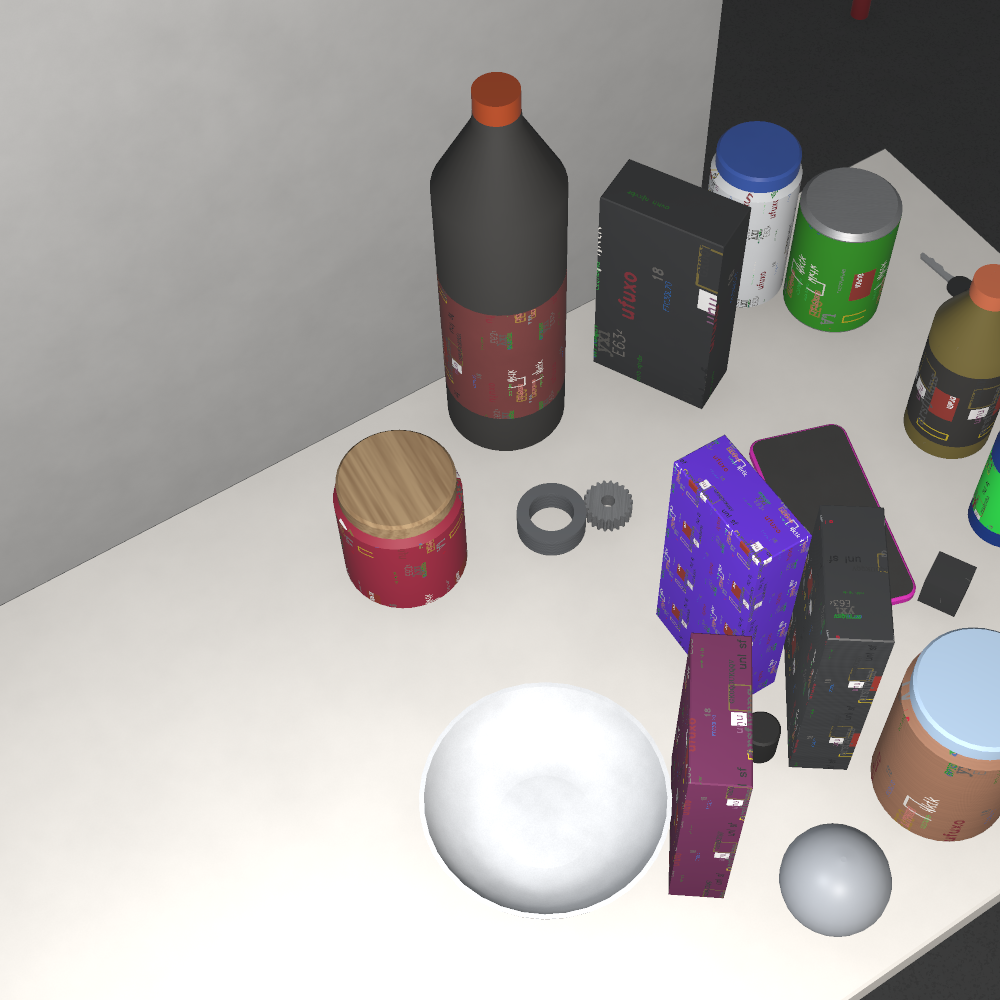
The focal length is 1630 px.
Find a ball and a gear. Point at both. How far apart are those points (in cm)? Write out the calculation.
Ball: pixel (835, 880), depth ≈ 95.2 cm
Gear: pixel (611, 498), depth ≈ 116.7 cm
Difference across the image ≈ 25.1 cm
Depth difference = 116.7 − 95.2 = 21.5 cm
Straight-line distance = √(difference across the image² + depth difference²) = √(25.1² + 21.5²) = 33.0 cm
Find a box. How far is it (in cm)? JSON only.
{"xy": [711, 764], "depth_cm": 87.7}
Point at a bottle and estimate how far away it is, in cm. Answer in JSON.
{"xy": [959, 373], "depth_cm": 111.2}
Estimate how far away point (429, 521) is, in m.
1.053
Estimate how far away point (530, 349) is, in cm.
111.0
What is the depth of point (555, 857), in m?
1.026
